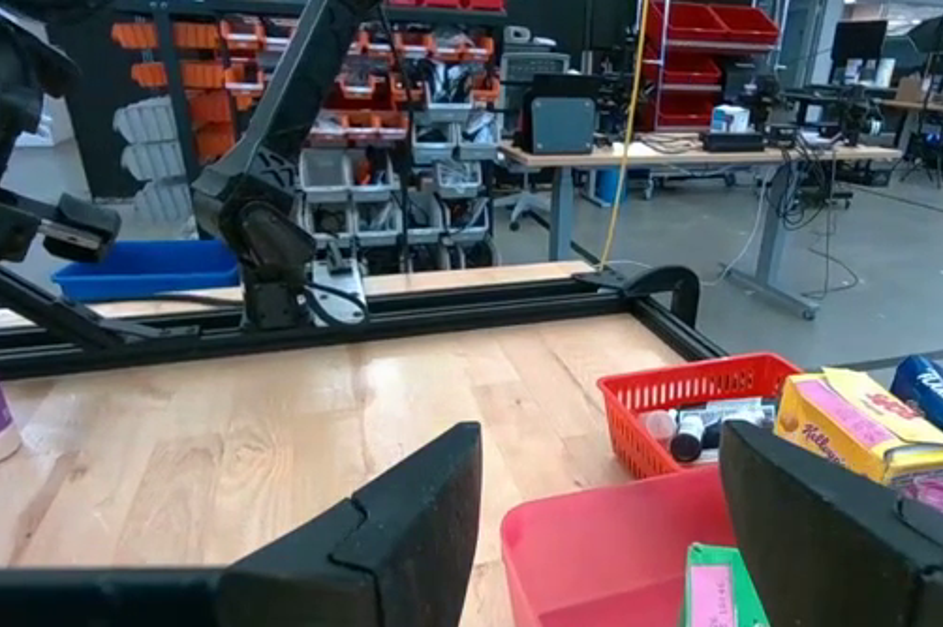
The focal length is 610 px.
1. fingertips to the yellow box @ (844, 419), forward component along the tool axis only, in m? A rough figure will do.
The yellow box @ (844, 419): 0.14m.
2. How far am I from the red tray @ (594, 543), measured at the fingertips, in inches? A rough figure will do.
Distance is 8in.
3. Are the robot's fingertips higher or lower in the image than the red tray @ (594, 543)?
The robot's fingertips are higher in the image.
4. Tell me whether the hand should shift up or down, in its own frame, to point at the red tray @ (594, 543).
Shift down.
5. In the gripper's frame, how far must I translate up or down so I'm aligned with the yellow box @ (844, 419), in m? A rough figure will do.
You'd move 0.07m down.
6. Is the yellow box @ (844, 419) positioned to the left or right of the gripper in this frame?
Pretty sure it's right.
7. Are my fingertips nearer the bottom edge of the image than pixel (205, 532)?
No.
